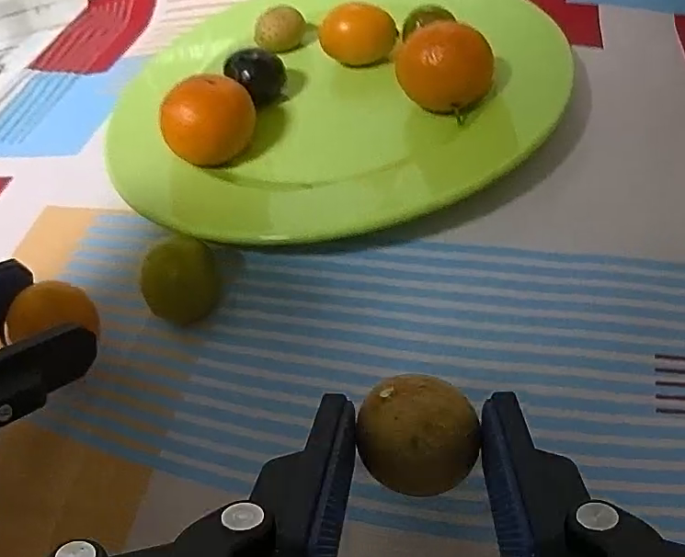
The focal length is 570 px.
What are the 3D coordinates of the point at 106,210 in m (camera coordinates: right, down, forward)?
(-0.108, -0.029, 0.240)

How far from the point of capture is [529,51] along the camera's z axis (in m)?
0.227

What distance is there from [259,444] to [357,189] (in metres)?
0.093

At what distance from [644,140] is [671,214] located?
1.73 inches

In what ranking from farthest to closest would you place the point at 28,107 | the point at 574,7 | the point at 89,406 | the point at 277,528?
the point at 28,107
the point at 574,7
the point at 89,406
the point at 277,528

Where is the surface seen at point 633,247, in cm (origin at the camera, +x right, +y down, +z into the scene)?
(9.8, -1.0, 17.3)

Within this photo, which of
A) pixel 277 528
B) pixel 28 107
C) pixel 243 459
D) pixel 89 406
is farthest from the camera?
pixel 28 107

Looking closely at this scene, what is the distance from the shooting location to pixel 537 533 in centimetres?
7.0

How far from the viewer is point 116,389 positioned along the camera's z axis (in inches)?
7.05

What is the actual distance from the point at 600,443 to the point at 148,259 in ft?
0.493

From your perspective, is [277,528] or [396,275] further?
[396,275]

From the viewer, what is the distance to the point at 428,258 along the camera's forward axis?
18.8 cm

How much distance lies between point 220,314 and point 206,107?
0.269 feet

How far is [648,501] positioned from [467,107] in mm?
163

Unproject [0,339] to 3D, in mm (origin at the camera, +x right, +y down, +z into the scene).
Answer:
(-130, 24, 186)

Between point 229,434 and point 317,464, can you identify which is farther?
point 229,434

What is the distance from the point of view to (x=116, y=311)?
0.661ft

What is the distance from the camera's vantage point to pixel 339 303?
183 millimetres

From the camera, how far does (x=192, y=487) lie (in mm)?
153

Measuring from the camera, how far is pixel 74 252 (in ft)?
0.748

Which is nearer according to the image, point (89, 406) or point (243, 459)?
point (243, 459)

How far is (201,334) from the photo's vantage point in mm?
187

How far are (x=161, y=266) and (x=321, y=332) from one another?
5.7cm
